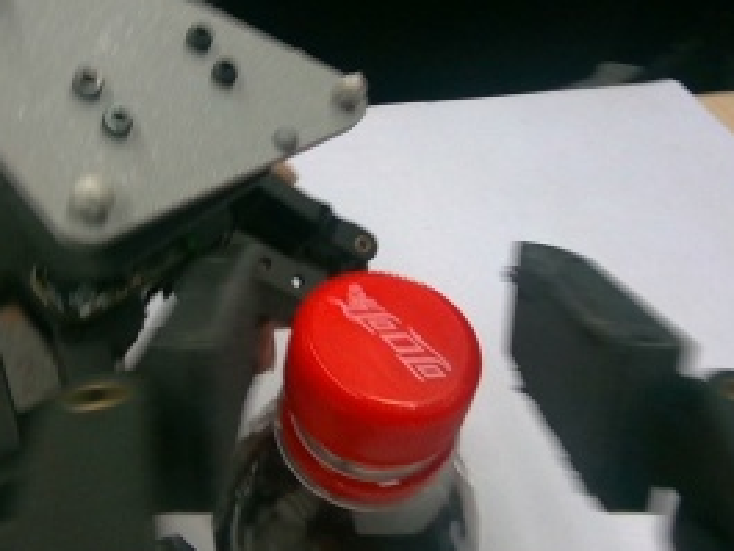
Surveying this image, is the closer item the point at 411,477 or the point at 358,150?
the point at 411,477

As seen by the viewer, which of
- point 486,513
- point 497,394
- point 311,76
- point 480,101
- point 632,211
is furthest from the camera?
point 480,101

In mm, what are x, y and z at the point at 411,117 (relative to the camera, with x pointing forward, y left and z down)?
(498, -36, -131)

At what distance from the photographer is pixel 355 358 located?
0.321ft

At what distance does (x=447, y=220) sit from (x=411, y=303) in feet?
1.095

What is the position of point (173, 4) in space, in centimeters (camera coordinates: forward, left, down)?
(9.0, 3.0, -4.2)

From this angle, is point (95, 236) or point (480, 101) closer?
point (95, 236)

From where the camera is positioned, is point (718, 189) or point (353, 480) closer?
point (353, 480)

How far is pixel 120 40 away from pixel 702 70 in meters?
1.619

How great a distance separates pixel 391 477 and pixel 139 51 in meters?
0.079

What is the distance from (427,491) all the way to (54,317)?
82 millimetres

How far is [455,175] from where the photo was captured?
0.450m

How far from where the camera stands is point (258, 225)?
0.160 meters

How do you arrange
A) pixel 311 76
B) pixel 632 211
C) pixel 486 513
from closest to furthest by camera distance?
pixel 311 76 < pixel 486 513 < pixel 632 211

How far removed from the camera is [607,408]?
7.7 cm

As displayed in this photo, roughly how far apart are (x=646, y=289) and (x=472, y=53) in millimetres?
968

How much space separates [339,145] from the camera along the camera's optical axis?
466 millimetres

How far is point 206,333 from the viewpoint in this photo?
0.075m

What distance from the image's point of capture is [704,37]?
1401mm

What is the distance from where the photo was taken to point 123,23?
0.085 meters

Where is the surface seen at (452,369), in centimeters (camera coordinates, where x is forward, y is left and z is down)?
(9.9, -1.4, 1.5)

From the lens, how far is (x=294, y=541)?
0.373 ft

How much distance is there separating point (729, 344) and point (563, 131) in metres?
0.214
